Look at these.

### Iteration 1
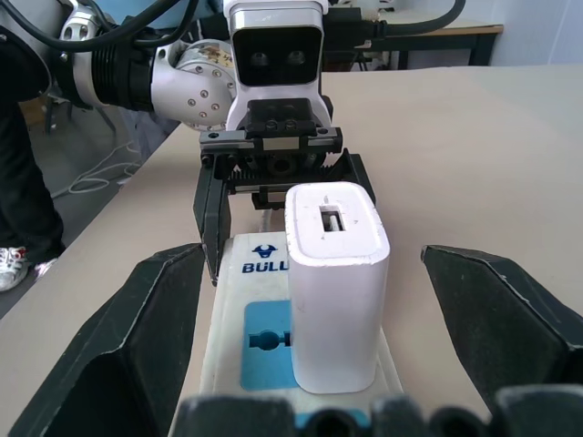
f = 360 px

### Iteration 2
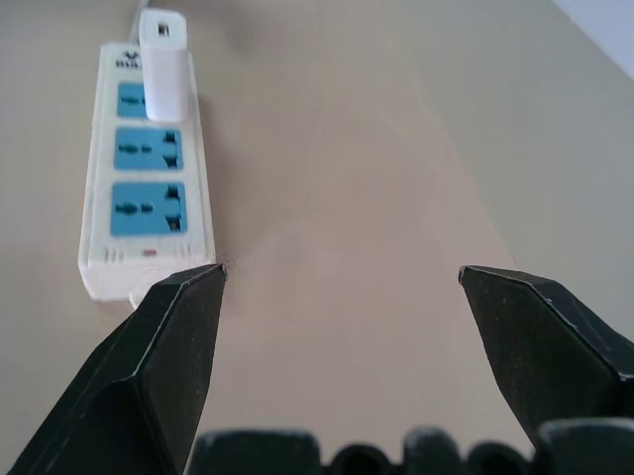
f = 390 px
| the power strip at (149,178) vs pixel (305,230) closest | The power strip at (149,178) |
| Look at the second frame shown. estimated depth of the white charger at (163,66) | 8.2 in |
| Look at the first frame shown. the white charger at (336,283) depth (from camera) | 3.7 in |
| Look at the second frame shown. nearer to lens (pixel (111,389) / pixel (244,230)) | Pixel (111,389) |
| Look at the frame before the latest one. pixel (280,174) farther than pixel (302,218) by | 4.3 in |
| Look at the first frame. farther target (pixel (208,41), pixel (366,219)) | Pixel (208,41) |
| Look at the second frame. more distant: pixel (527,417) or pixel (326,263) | Pixel (326,263) |
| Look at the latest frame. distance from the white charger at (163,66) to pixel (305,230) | 4.9 in |
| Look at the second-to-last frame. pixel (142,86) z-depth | 10.5 in |
